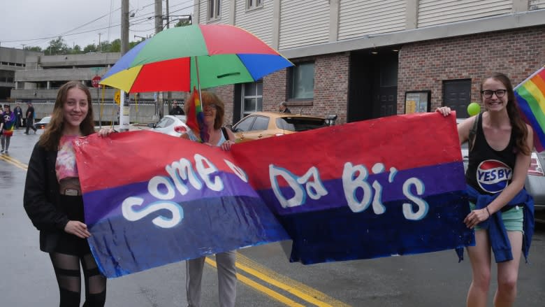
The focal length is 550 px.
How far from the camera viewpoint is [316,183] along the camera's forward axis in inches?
154

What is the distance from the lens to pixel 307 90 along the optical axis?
21375 millimetres

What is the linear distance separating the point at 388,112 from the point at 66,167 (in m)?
16.4

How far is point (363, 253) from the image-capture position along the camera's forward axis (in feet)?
12.6

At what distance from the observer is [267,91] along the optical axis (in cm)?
2311

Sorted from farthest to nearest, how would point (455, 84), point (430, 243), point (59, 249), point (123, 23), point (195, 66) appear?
point (123, 23) > point (455, 84) > point (195, 66) > point (430, 243) > point (59, 249)

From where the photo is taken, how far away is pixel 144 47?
3717mm

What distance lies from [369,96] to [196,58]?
615 inches

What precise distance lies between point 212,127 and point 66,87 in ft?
3.92

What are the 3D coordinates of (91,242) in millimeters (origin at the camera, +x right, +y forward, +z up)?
(-1046, 3193, -514)

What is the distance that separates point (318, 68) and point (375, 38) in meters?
3.14

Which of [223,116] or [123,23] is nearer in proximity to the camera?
[223,116]

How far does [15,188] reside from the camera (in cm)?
1216

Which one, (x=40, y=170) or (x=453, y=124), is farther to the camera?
(x=453, y=124)

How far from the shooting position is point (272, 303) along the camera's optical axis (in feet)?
16.3

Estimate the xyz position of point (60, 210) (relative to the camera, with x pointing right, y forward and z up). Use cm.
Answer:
(-124, 321, -33)

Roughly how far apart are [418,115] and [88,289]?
8.10 ft

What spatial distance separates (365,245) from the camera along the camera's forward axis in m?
3.82

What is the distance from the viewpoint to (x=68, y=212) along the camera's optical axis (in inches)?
128

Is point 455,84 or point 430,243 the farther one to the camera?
point 455,84

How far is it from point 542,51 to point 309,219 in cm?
1171

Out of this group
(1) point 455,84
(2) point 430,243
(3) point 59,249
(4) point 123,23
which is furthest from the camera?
(4) point 123,23

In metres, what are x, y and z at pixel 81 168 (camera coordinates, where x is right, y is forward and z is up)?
(-1.15, 3.33, -0.09)
